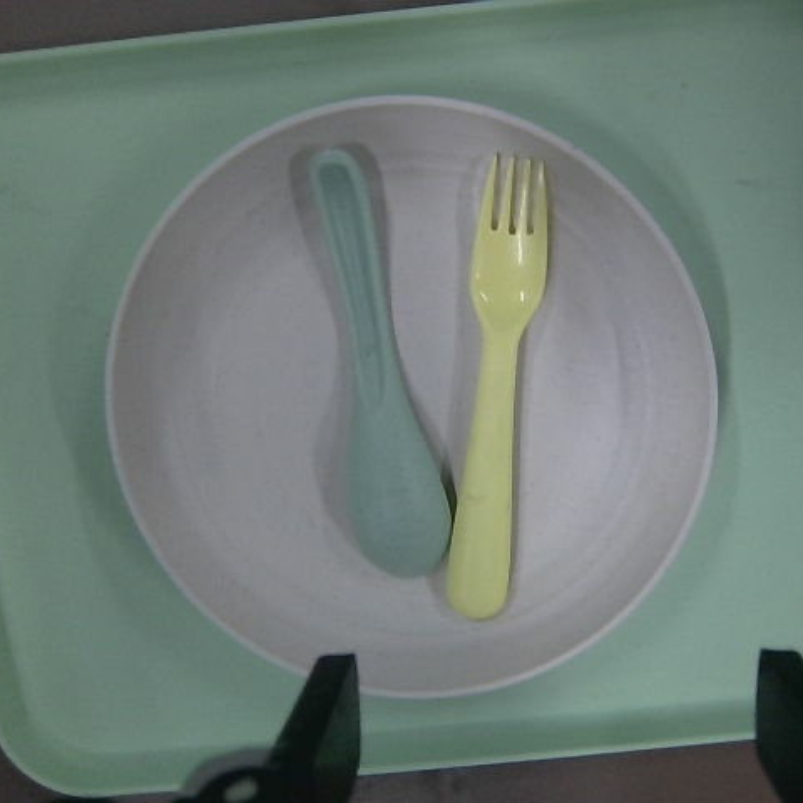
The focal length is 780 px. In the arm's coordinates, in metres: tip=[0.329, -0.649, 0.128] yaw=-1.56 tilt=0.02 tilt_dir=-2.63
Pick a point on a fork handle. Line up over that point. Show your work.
Fork handle: pixel (480, 547)
Where the gripper would land: (529, 522)
Gap right in the image ≈ -0.018 m
Gap up in the image ≈ -0.006 m
Image right, in the arm's axes = (cos(yaw), sin(yaw)) = (cos(-1.56), sin(-1.56)) = (0.011, -1.000)
Image up, in the arm's axes = (-sin(yaw), cos(yaw)) = (1.000, 0.011)
Move = gap right * image right + gap up * image up = -0.018 * (0.011, -1.000) + (-0.006) * (1.000, 0.011) = (-0.006, 0.018) m
Goal = tip + move = (0.329, -0.649) + (-0.006, 0.018) = (0.323, -0.631) m
Distance to move = sqrt((-0.006)^2 + 0.018^2) = 0.019 m
Already lined up (within 0.02 m)? 0.019 < 0.02, so yes
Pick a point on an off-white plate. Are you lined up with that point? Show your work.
Off-white plate: pixel (228, 367)
Where the gripper would land: (529, 522)
Gap right in the image ≈ -0.102 m
Gap up in the image ≈ 0.060 m
Image right, in the arm's axes = (cos(yaw), sin(yaw)) = (cos(-1.56), sin(-1.56)) = (0.011, -1.000)
Image up, in the arm's axes = (-sin(yaw), cos(yaw)) = (1.000, 0.011)
Move = gap right * image right + gap up * image up = -0.102 * (0.011, -1.000) + 0.060 * (1.000, 0.011) = (0.059, 0.103) m
Goal = tip + move = (0.329, -0.649) + (0.059, 0.103) = (0.388, -0.546) m
Distance to move = sqrt(0.059^2 + 0.103^2) = 0.119 m
Lined up (within 0.02 m)? 0.119 >= 0.02, so no
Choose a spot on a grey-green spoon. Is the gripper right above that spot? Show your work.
Grey-green spoon: pixel (398, 502)
Where the gripper would land: (529, 522)
Gap right in the image ≈ -0.046 m
Gap up in the image ≈ 0.010 m
Image right, in the arm's axes = (cos(yaw), sin(yaw)) = (cos(-1.56), sin(-1.56)) = (0.011, -1.000)
Image up, in the arm's axes = (-sin(yaw), cos(yaw)) = (1.000, 0.011)
Move = gap right * image right + gap up * image up = -0.046 * (0.011, -1.000) + 0.010 * (1.000, 0.011) = (0.009, 0.046) m
Goal = tip + move = (0.329, -0.649) + (0.009, 0.046) = (0.338, -0.603) m
Distance to move = sqrt(0.009^2 + 0.046^2) = 0.047 m
Lined up (within 0.02 m)? 0.047 >= 0.02, so no
